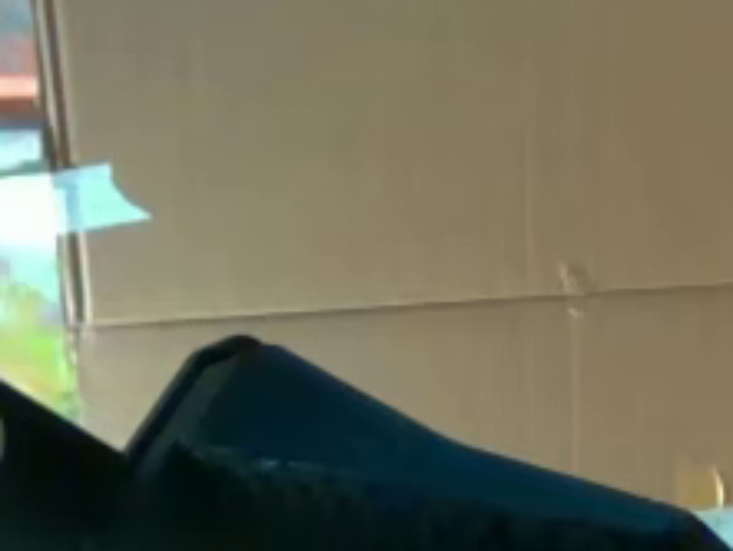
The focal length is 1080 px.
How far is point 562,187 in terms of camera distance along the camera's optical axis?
900 millimetres

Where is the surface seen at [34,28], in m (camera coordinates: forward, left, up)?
(0.853, 0.251, 0.189)

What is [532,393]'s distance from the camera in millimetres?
935

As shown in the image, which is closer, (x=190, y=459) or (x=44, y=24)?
(x=190, y=459)

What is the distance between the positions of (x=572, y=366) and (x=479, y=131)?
222 millimetres

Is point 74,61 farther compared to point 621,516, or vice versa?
point 74,61

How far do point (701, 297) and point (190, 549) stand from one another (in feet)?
2.763

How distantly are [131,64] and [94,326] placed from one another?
0.698 feet

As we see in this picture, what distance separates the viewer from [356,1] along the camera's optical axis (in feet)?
2.825

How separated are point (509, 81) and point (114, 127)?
0.317 metres

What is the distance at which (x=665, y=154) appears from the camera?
0.900m

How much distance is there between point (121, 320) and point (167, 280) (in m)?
0.050

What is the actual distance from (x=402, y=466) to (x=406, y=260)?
2.531 ft

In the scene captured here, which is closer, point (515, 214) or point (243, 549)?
point (243, 549)

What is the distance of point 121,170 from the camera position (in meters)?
0.876

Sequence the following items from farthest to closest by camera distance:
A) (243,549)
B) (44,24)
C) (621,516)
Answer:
(44,24) → (243,549) → (621,516)

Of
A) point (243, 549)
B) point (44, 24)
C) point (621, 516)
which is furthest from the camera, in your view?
point (44, 24)

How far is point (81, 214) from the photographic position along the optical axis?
0.881 metres

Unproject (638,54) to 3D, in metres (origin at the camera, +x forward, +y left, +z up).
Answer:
(0.882, -0.228, 0.184)

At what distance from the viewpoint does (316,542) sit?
144mm

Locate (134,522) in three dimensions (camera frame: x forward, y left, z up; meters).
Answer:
(0.153, 0.032, -0.034)

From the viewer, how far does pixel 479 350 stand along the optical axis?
0.924m

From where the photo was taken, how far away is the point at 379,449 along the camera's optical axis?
0.453ft
